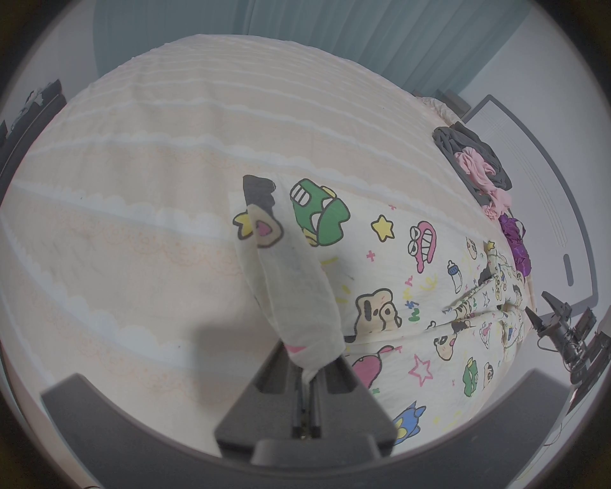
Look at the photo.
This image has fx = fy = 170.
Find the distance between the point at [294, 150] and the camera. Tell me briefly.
That's 14.3 cm.
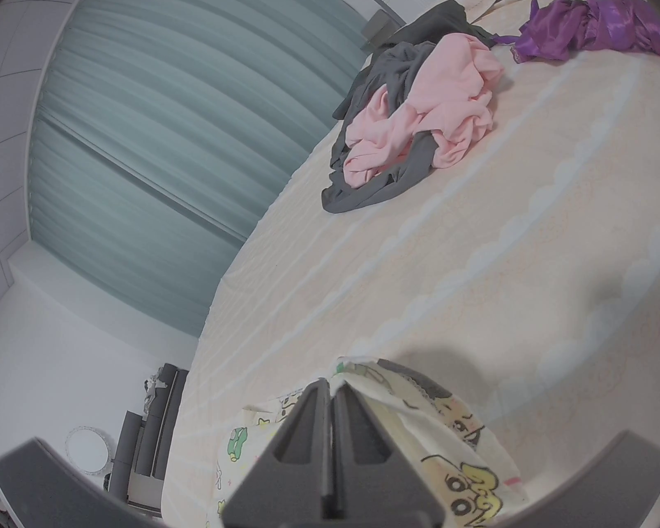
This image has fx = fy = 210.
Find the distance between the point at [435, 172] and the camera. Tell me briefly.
That's 20.1 cm.
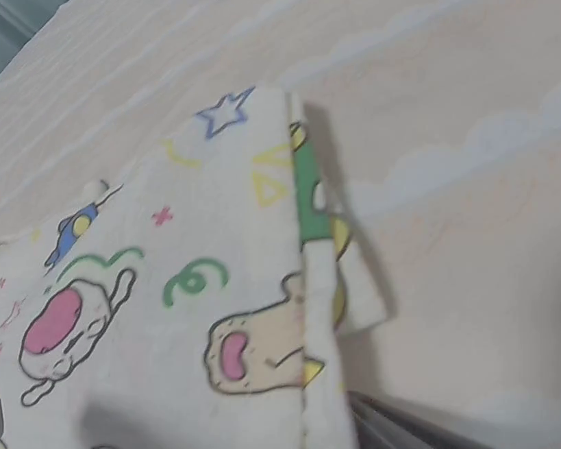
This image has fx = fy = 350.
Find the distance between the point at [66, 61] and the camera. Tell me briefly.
That's 43.8 cm.
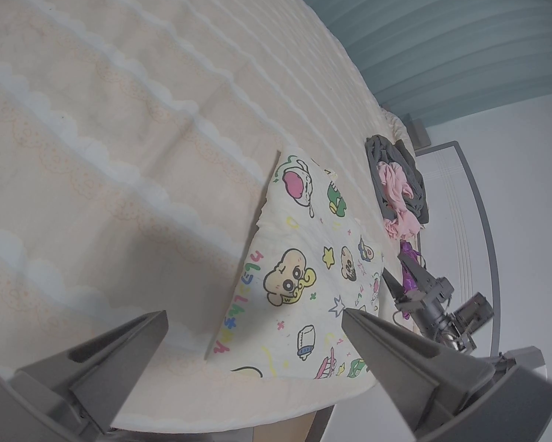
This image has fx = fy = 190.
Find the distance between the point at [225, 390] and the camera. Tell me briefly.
That's 11.9 cm.
